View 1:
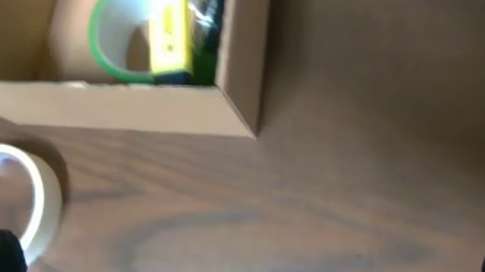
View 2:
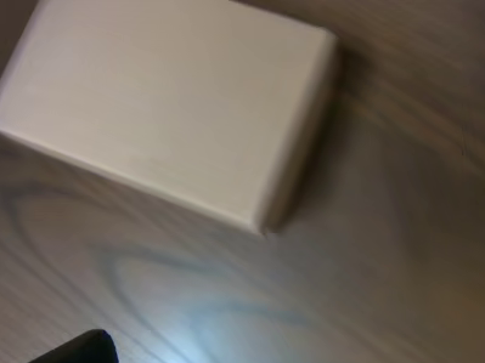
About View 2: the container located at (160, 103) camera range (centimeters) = 25.0
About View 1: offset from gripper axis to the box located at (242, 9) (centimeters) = left: 0.5; up: 0.0
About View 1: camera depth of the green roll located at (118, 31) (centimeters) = 36.2
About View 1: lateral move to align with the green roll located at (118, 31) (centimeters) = left: 10.1
